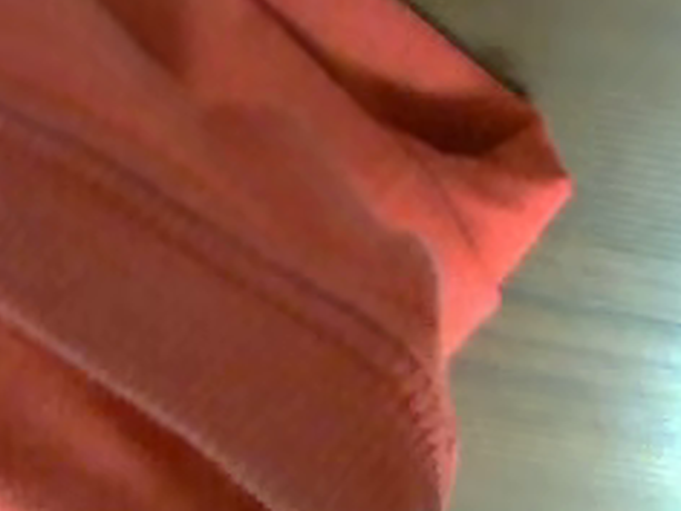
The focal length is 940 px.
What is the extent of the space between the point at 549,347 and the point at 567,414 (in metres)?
0.02

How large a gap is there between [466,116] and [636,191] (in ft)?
0.13

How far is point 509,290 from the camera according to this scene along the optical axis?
210 millimetres

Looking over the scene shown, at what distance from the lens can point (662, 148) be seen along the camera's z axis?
191mm

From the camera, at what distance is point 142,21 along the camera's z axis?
7.09 inches

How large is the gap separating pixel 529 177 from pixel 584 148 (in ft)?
0.04

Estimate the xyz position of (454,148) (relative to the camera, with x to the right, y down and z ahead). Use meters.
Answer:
(0.024, -0.022, 0.194)

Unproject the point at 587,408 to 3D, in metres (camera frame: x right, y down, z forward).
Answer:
(0.059, 0.036, 0.221)

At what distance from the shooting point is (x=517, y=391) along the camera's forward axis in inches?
8.72

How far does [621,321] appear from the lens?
0.686 feet

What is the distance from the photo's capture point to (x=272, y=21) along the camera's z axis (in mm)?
188

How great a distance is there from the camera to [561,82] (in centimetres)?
18.9

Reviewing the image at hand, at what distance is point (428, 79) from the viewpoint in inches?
7.45

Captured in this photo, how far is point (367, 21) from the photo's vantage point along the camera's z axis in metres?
0.19

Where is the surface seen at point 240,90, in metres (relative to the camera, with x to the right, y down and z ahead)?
(-0.019, -0.032, 0.184)
